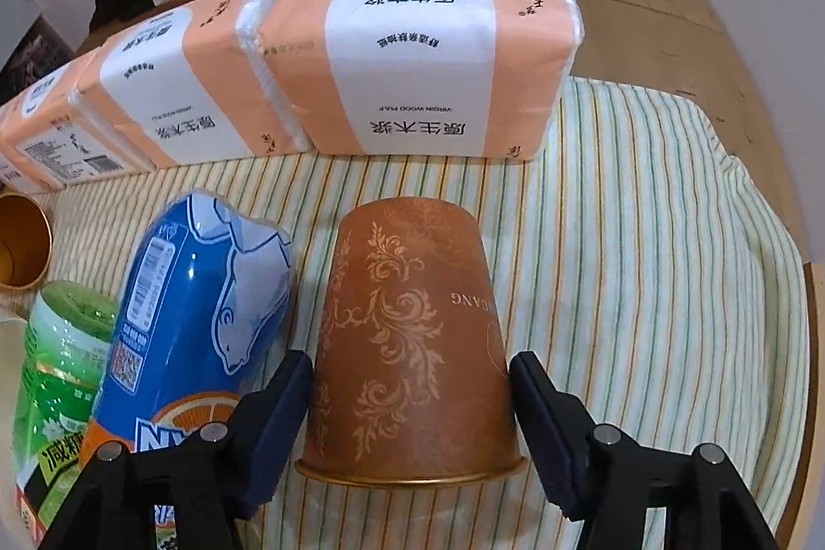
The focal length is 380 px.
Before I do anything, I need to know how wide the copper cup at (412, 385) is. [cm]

about 5.4 centimetres

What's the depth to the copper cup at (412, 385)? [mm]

about 90 millimetres

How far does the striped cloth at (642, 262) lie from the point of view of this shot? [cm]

about 15.4 centimetres

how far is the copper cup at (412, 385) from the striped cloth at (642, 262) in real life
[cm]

about 12.9 centimetres

